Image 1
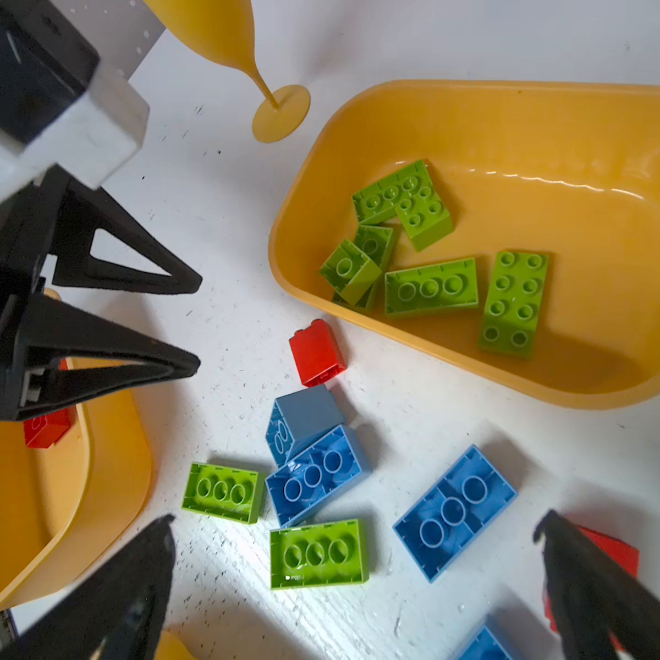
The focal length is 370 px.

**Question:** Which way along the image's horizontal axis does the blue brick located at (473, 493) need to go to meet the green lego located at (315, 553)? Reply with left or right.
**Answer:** left

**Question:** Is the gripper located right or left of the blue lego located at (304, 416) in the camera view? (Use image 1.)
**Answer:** right

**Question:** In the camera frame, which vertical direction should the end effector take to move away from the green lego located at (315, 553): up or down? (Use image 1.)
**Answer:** up

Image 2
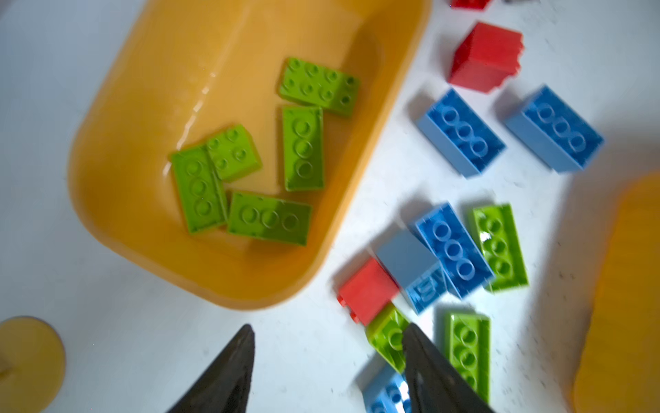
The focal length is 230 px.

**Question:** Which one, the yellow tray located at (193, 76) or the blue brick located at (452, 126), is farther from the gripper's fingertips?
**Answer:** the yellow tray

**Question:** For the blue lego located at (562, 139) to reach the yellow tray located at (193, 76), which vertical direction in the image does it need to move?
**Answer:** up

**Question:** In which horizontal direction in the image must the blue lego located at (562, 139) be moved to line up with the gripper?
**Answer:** left

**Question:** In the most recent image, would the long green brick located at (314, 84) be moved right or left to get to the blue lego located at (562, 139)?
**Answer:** right

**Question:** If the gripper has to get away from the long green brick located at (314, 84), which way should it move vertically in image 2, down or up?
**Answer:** down

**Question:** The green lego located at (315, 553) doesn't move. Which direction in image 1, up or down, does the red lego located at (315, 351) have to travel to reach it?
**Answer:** down

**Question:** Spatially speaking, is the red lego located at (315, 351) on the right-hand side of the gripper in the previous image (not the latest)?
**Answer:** nope

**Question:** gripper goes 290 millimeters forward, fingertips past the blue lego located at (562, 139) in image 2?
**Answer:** yep

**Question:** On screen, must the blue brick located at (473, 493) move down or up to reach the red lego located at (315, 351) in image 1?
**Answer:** up

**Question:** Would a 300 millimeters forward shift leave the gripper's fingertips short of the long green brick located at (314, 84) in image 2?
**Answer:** nope

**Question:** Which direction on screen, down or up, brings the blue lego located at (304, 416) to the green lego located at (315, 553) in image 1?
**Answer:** down

